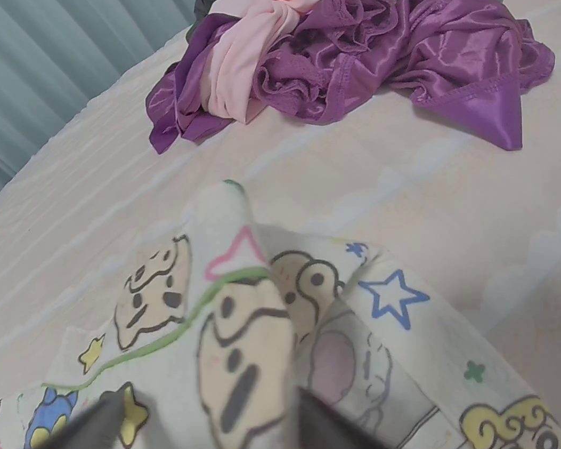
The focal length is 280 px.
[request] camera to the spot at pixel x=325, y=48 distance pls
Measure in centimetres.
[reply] It's about 20.2 centimetres away.
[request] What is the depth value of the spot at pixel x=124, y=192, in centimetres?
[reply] 25.7 centimetres from the camera.
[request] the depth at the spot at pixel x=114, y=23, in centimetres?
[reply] About 96.5 centimetres.
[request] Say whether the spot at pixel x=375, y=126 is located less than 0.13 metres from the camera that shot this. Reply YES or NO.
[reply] NO
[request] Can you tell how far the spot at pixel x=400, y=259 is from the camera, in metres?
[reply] 0.126 metres.
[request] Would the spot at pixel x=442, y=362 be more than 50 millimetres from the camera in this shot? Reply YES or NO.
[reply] YES
